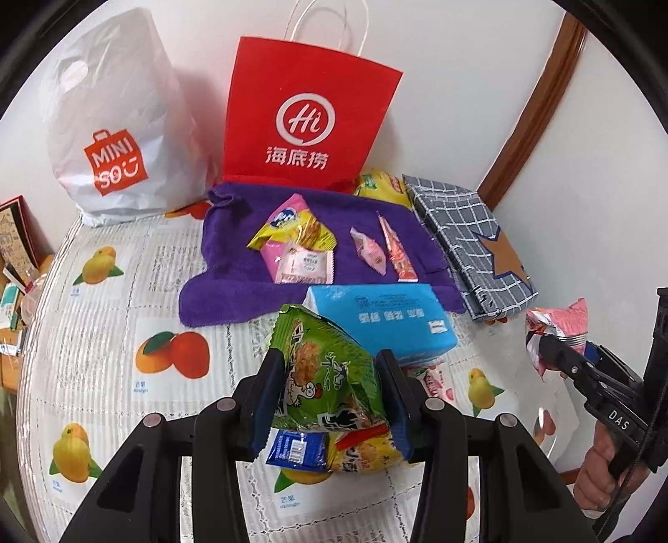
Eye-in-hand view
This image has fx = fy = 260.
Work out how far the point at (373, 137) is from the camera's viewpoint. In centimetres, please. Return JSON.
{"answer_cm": 34.3}
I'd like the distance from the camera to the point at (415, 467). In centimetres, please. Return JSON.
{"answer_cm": 20.5}
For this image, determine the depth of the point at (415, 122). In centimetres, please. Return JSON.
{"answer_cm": 43.8}
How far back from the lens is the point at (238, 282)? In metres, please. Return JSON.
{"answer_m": 0.248}
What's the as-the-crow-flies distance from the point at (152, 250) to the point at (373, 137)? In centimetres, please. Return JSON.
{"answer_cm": 36.0}
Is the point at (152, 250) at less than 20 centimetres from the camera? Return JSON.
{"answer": false}
